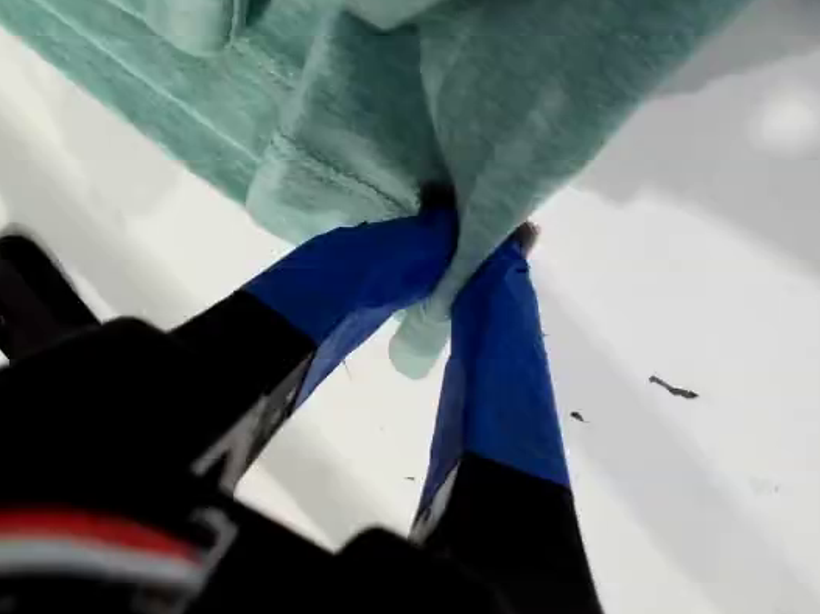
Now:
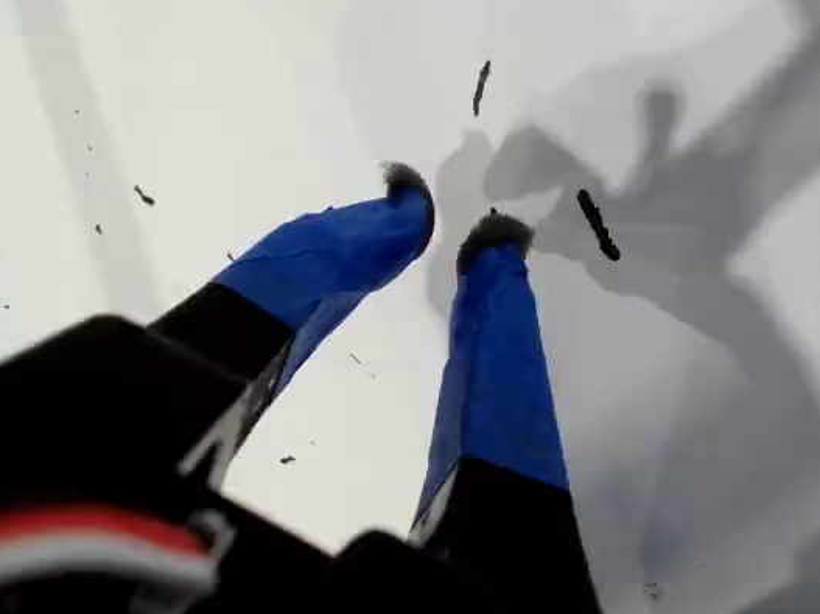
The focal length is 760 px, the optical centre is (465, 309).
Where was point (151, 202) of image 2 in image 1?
[690, 396]
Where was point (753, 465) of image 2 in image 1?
out of view
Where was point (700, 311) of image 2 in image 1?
out of view
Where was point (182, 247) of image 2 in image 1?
[763, 444]
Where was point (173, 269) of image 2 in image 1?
[743, 464]
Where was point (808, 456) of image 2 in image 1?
out of view
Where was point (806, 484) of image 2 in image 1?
out of view
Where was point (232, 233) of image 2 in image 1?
out of view
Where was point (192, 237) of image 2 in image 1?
[783, 434]
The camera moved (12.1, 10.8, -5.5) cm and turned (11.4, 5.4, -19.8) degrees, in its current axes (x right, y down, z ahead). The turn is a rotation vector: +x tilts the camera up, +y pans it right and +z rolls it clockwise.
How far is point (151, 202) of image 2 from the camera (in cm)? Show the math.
Same point in image 1: (690, 396)
Lens distortion: small
Corrected for the turn = (690, 396) rotated by (-11.4, -5.4, 19.8) degrees = (555, 611)
Shift in y = 611 - 202 = 409 px
Pixels from centre = 611 - 309 = 302 px
Depth = (focal length * move down - pixels from centre * move ahead) / shift = (760 * 10.8 - 302 * (-5.5)) / 409 = (8208 - (-1661)) / 409 = 9869 / 409 = 24.1 cm
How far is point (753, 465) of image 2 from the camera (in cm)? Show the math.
Same point in image 1: out of view, so can't triangulate
Depth ~ 15.4 cm
